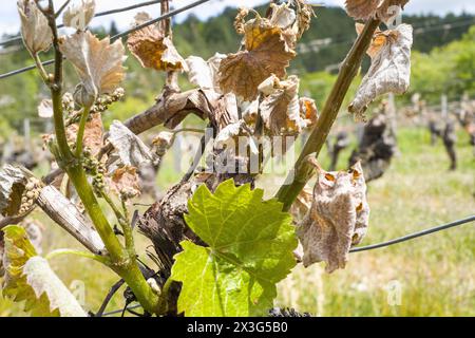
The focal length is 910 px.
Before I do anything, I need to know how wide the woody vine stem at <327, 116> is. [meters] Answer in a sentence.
The real-world width of the woody vine stem at <327, 116> is close to 0.010 meters.
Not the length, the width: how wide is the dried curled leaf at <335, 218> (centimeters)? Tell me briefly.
The dried curled leaf at <335, 218> measures 4.5 centimeters across.
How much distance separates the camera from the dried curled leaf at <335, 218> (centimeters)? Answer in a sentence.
The dried curled leaf at <335, 218> has a depth from the camera of 67.0 centimeters.
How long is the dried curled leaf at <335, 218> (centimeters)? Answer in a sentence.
Along its longest axis, the dried curled leaf at <335, 218> measures 7.8 centimeters.
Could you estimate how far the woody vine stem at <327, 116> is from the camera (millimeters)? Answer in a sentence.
The depth of the woody vine stem at <327, 116> is 712 millimeters.
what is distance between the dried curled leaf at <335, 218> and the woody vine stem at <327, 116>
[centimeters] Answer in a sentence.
distance from the dried curled leaf at <335, 218> to the woody vine stem at <327, 116> is roughly 8.8 centimeters
